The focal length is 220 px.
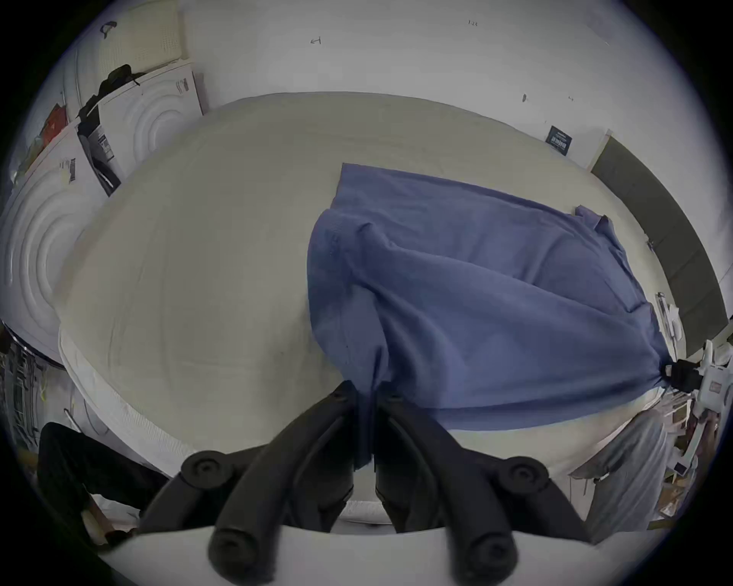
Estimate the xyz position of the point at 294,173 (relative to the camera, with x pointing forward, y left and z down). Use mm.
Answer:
(246, 96, -159)

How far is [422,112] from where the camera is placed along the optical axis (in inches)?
19.13

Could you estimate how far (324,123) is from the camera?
0.360m

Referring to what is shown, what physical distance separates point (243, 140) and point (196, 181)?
0.156 m

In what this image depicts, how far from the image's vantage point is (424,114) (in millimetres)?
472

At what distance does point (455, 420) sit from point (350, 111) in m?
0.644

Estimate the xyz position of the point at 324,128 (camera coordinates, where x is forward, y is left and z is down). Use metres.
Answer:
(0.340, 0.085, -0.327)

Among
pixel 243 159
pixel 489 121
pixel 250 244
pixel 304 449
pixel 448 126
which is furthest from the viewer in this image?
pixel 489 121

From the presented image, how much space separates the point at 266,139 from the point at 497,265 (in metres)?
0.443

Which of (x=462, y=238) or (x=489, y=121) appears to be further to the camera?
(x=489, y=121)

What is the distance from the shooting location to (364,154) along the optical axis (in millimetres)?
278

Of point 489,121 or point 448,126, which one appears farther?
point 489,121

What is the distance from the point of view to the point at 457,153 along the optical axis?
317mm

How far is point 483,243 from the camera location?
0.213m

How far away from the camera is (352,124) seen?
1.173ft

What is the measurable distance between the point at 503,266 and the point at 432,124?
0.440m

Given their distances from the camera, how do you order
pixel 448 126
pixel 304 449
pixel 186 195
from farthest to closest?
1. pixel 448 126
2. pixel 186 195
3. pixel 304 449

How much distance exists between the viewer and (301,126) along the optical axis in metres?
0.349

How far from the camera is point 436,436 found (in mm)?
62

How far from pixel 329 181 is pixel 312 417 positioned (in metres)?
0.247

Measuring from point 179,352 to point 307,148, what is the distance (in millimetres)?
327

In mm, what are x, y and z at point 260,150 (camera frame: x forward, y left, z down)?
(289, 182, -247)

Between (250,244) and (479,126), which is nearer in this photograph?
(250,244)
